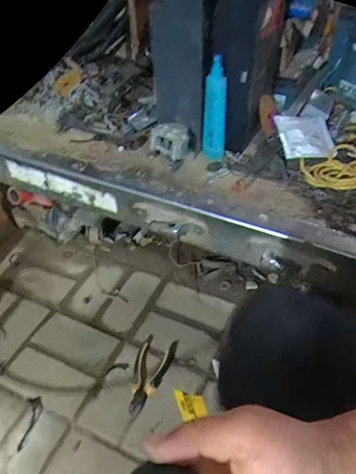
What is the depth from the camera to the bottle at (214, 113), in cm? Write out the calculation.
Edges: (218, 54), (213, 161)
True span parallel to the image plane ≈ 21.2 cm
Span in pixels = √((218 − 213)² + (161 − 54)²) = 107 px
Focal length ≈ 380 px
Depth = focal length × true span ÷ span in pixels = 380 × 21.2 ÷ 107 = 75.3 cm
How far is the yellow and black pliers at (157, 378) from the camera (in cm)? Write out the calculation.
Edges: (175, 340), (132, 418)
True span parallel to the image plane ≈ 18.3 cm
Span in pixels = √((175 − 132)² + (418 − 340)²) = 89 px
Depth = focal length × true span ÷ span in pixels = 380 × 18.3 ÷ 89 = 78.1 cm
